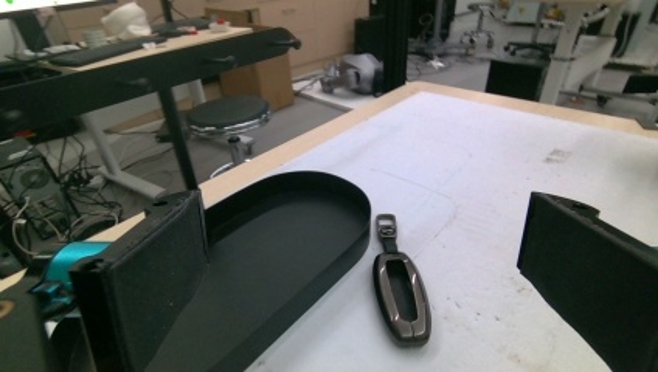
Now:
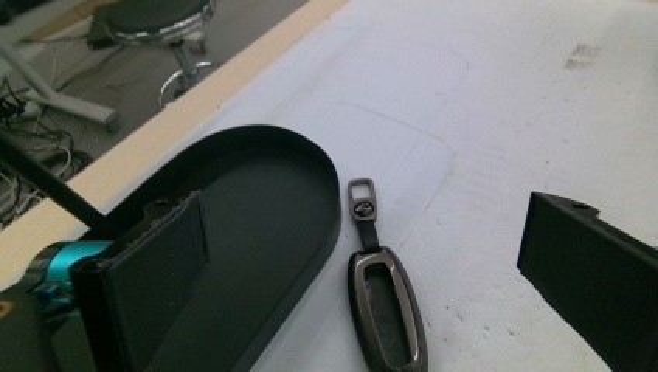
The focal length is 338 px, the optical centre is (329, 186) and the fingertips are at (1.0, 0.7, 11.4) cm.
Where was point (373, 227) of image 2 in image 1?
[394, 242]
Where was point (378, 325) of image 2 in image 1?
[394, 296]
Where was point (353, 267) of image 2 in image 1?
[377, 262]
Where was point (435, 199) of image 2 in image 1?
[441, 232]
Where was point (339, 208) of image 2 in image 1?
[368, 229]
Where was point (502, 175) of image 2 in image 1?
[493, 222]
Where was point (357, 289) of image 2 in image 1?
[380, 273]
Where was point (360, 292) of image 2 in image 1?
[382, 275]
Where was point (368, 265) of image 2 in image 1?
[389, 260]
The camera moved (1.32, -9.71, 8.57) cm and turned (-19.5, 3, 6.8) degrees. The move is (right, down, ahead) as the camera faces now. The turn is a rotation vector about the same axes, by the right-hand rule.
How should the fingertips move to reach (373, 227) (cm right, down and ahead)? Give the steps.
Same point in image 1: (394, 242)
Lens distortion: small
Without the rotation = (394, 242) rotated by (19.5, -3, -6.8) degrees = (375, 119)
Shift in y = 119 - 227 = -108 px
Pixels from centre = 119 - 186 = -67 px
Depth = (focal length * move down - pixels from centre * move ahead) / shift = (338 * (-9.71) - (-67) * 8.57) / (-108) = (-3281.98 - (-574.19)) / (-108) = -2707.79 / (-108) = 25.1 cm
Right of the camera = (x - centre x) * depth / focal length = (373 - 329) * 25.1 / 338 = 3.3 cm
Down from the camera = (y - centre y) * depth / focal length = (227 - 186) * 25.1 / 338 = 3.0 cm
Offset = (right, down, depth) - fingertips = (3.3, 3.0, 25.1) - (1.0, 0.7, 11.4) = (2.3, 2.3, 13.7) cm
Between the fingers? no
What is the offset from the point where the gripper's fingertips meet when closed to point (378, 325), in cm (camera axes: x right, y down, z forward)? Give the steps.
Same point in image 1: (394, 296)
Lens distortion: small
Without the rotation = (394, 296) rotated by (19.5, -3, -6.8) degrees = (378, 170)
Shift in y = 170 - 325 = -155 px
Pixels from centre = 170 - 186 = -16 px
Depth = (focal length * move down - pixels from centre * move ahead) / shift = (338 * (-9.71) - (-16) * 8.57) / (-155) = (-3281.98 - (-137.12)) / (-155) = -3144.86 / (-155) = 20.3 cm
Right of the camera = (x - centre x) * depth / focal length = (378 - 329) * 20.3 / 338 = 2.9 cm
Down from the camera = (y - centre y) * depth / focal length = (325 - 186) * 20.3 / 338 = 8.3 cm
Offset = (right, down, depth) - fingertips = (2.9, 8.3, 20.3) - (1.0, 0.7, 11.4) = (1.9, 7.6, 8.9) cm
Between the fingers? no
